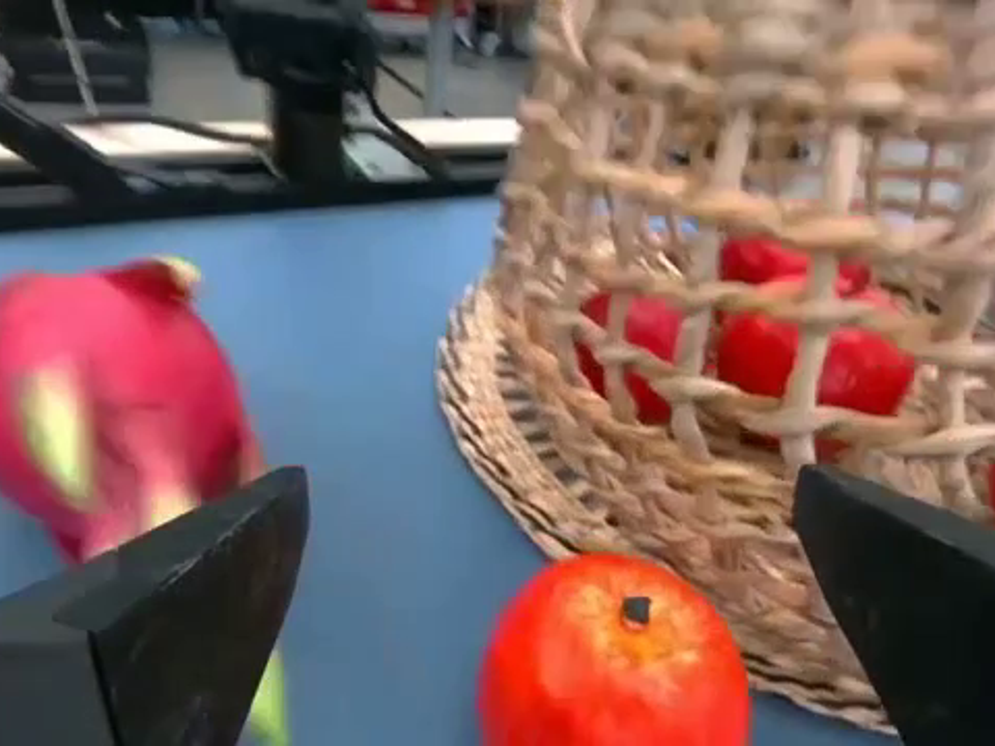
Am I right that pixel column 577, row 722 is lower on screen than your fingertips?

Yes

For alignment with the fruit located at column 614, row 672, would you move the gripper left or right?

Right

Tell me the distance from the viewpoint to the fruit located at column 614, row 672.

16.7 centimetres

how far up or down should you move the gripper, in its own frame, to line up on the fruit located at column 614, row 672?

7.3 centimetres down

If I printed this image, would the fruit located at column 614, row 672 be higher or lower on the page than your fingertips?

Lower

